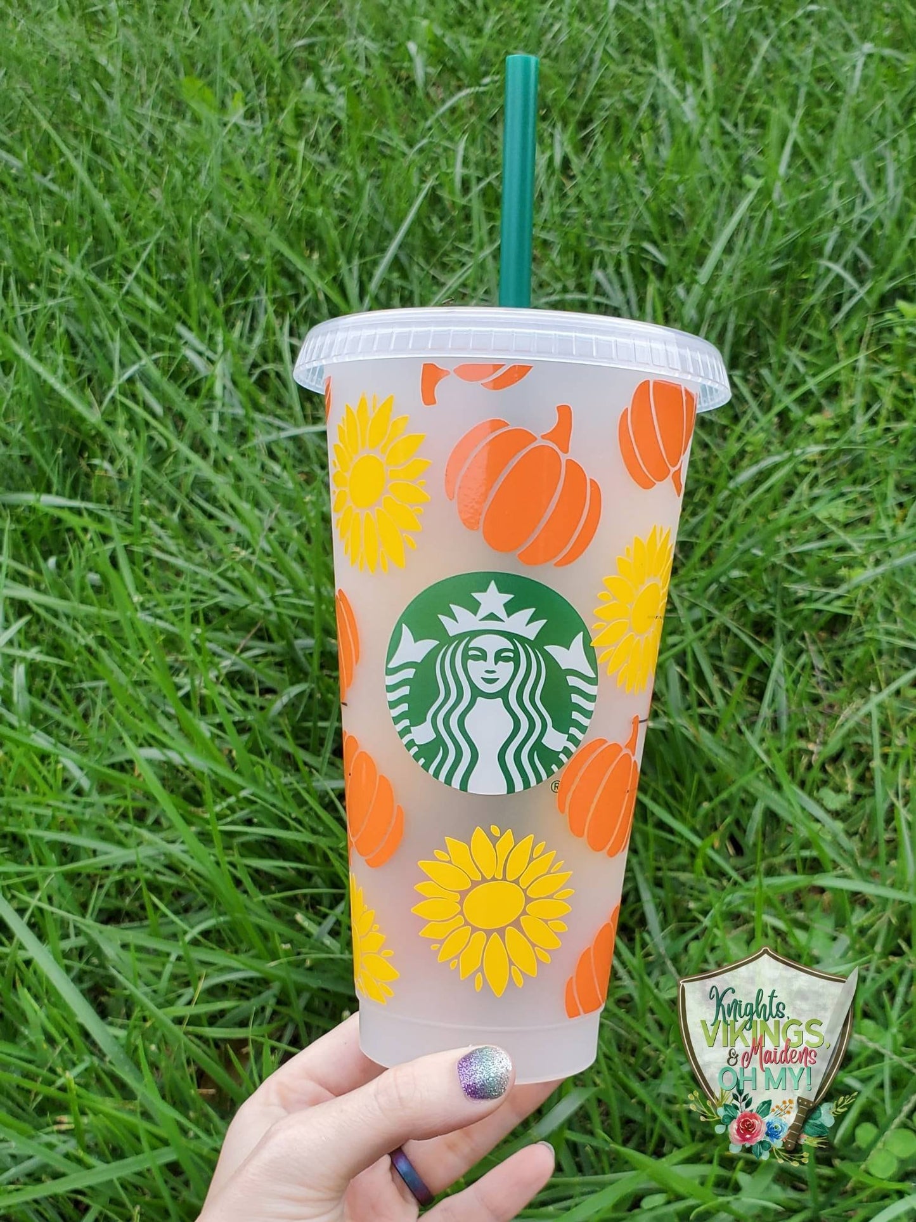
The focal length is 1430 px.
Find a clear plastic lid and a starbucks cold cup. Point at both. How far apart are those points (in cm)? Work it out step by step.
Clear plastic lid: pixel (515, 342), depth ≈ 32.0 cm
Starbucks cold cup: pixel (497, 656), depth ≈ 32.0 cm
Difference across the image ≈ 7.0 cm
Depth difference = 32.0 − 32.0 = 0.0 cm
Straight-line distance = √(difference across the image² + depth difference²) = √(7.0² + 0.0²) = 7.0 cm
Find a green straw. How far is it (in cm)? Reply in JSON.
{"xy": [516, 180], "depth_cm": 34.6}
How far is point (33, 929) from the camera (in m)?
0.414
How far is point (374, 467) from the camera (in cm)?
33.5
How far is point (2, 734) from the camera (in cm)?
42.9
